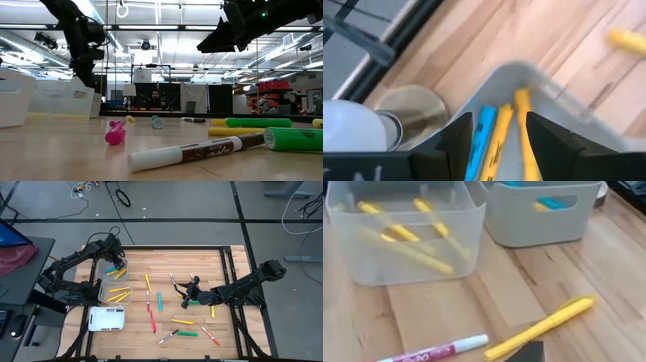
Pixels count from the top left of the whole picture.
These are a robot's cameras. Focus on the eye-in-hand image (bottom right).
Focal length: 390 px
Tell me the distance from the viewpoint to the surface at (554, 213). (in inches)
18.1 in.
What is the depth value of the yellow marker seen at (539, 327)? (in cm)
Looks like 35.1 cm.
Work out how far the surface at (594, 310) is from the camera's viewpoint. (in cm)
38.7 cm, roughly.
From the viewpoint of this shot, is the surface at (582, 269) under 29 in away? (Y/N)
Y
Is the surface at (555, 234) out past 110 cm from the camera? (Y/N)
N
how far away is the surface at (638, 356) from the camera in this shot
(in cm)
About 33.5 cm from the camera.
